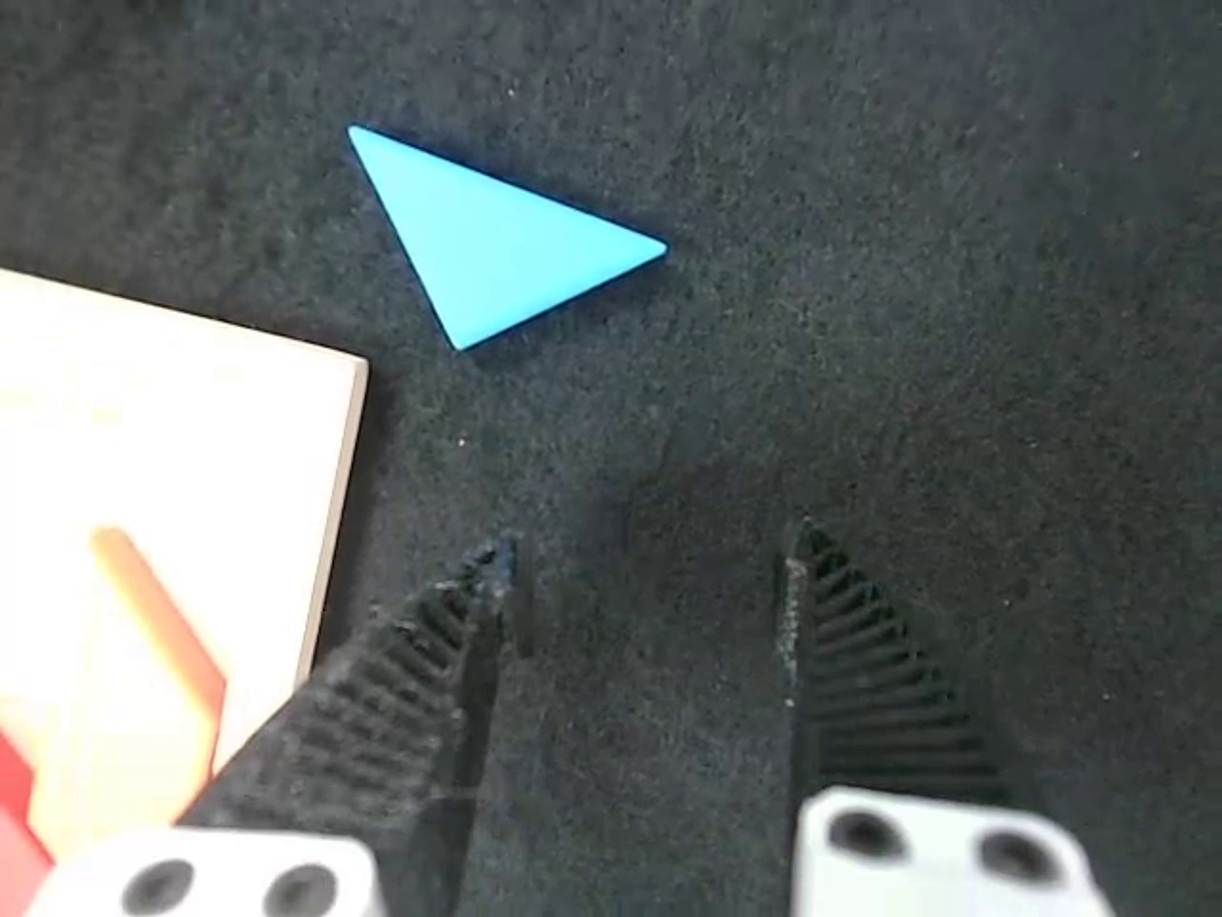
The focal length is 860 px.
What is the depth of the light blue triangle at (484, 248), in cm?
12.2
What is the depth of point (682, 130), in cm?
13.2
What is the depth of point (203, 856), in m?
0.07
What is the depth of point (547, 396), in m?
0.14
